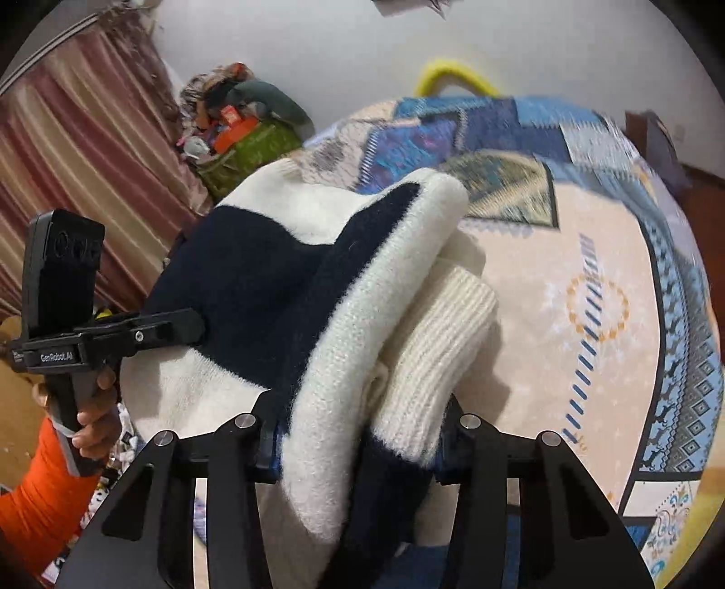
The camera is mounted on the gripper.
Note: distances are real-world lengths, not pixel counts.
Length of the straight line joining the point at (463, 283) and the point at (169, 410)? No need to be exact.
7 inches

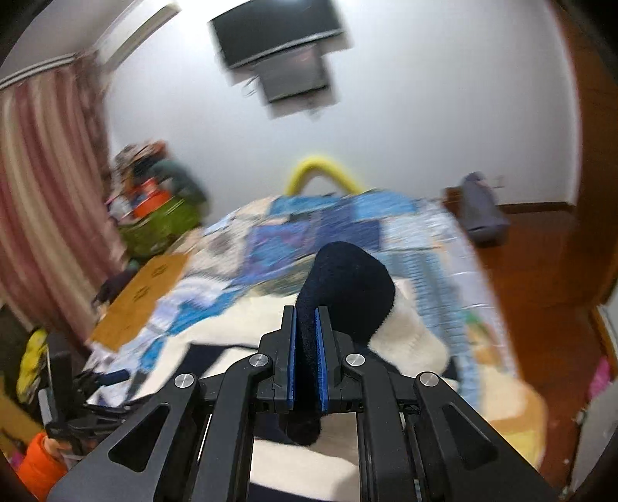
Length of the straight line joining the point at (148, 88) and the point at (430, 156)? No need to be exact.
84 inches

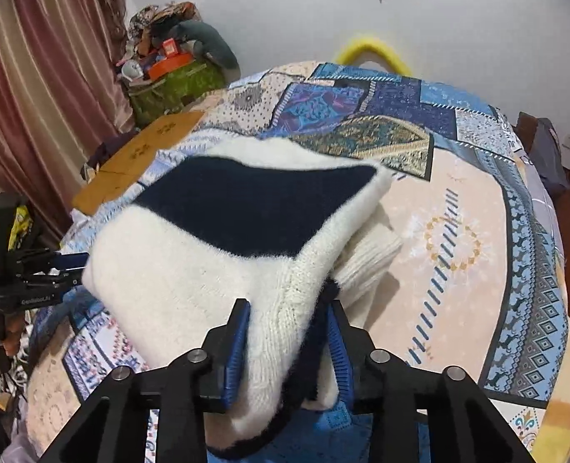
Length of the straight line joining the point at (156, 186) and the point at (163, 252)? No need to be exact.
4 inches

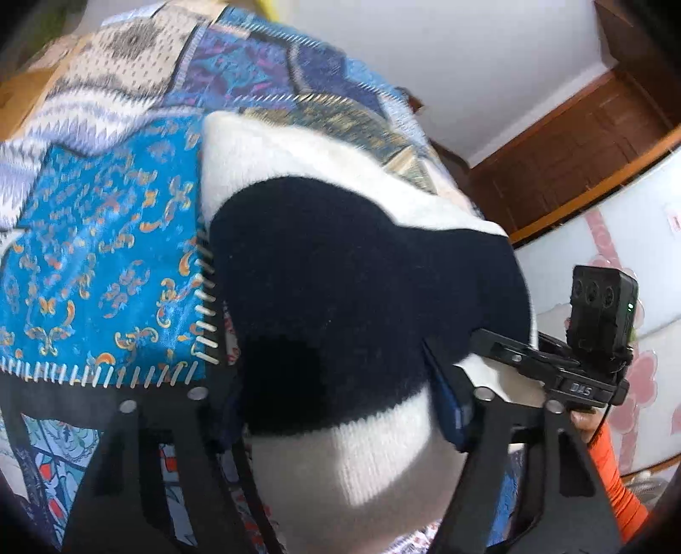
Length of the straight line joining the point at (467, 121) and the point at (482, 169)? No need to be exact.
20 inches

